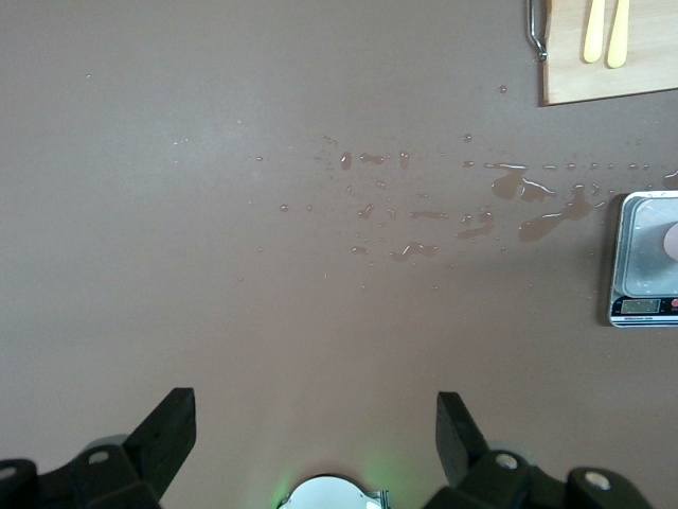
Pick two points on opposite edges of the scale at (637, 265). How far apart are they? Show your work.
Real size ≈ 20.2 cm
Edges: (642, 192), (642, 326)
Size in pixels = 326 - 192 = 134 px
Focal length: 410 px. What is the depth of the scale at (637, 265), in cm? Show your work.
Distance from the camera = focal length · real size / size in pixels = 410 · 20.2 / 134 = 61.8 cm
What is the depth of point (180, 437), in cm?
13.7
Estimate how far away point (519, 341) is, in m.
0.651
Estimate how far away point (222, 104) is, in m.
0.584
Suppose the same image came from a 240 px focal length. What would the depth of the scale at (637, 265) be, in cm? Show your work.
Distance from the camera = focal length · real size / size in pixels = 240 · 20.2 / 134 = 36.2 cm
